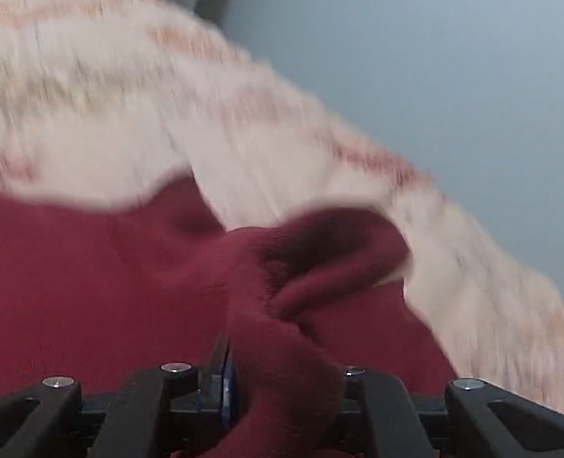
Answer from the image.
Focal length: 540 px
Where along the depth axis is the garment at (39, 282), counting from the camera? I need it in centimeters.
21.9 cm

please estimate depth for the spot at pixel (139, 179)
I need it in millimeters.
399 mm

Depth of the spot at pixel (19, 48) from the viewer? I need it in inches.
23.0 in

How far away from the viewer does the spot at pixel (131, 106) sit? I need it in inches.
19.9 in

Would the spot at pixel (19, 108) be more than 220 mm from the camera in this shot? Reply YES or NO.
YES

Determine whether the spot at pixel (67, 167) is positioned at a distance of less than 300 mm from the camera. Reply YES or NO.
NO

